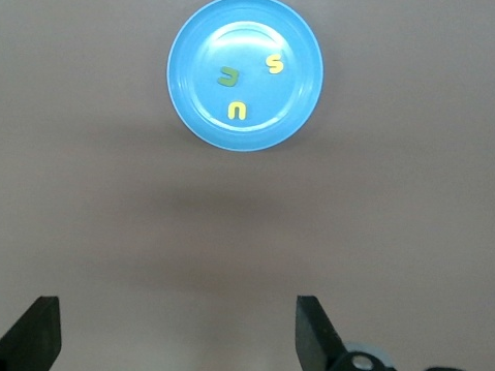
Robot, is the blue plate at (196,41) under 90 cm from your finger tips? -> yes
